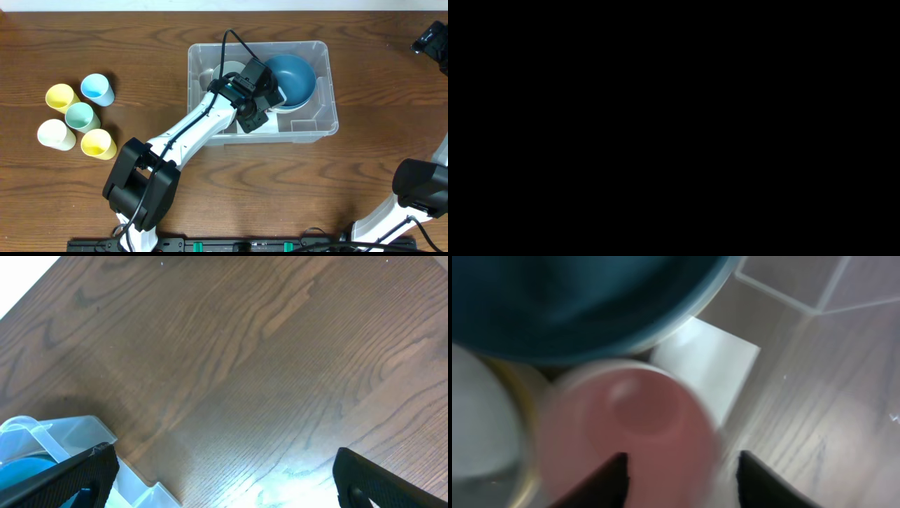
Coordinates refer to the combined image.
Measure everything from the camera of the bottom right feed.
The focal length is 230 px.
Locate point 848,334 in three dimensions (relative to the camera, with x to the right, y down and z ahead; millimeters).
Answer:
(131, -37, 172)

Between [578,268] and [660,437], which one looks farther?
[660,437]

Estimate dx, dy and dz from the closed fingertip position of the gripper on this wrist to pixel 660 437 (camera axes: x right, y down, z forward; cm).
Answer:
(-1.1, 0.7, 7.2)

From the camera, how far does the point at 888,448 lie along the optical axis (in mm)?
178

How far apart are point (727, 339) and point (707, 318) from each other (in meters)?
0.02

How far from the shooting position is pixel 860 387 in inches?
6.89

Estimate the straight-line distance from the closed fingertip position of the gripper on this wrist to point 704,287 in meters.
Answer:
0.07

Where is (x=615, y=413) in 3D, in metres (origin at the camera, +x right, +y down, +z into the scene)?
(-0.045, 0.022, 0.164)

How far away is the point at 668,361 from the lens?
0.18 m

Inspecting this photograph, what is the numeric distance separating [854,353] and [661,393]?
15.1 cm

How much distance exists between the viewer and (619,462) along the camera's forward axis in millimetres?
86

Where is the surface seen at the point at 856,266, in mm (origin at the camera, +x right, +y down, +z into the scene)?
(134, -87, 169)

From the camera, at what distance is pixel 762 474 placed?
6.8cm

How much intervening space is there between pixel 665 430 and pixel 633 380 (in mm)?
43

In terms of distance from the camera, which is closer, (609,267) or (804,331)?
(609,267)

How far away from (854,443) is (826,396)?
45 millimetres

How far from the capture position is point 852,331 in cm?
17.2

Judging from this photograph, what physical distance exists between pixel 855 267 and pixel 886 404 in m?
0.11

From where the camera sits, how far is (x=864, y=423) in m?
0.18

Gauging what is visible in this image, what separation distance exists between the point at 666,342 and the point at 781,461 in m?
0.13

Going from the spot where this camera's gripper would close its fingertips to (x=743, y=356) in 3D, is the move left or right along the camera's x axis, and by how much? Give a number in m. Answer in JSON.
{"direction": "right", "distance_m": 0.052}

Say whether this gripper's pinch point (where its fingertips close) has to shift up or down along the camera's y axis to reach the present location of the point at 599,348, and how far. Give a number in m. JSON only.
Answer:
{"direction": "up", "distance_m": 0.048}

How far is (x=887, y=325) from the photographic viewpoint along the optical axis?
0.562 ft

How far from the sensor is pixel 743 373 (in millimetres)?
176

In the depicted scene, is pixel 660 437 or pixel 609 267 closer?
pixel 609 267
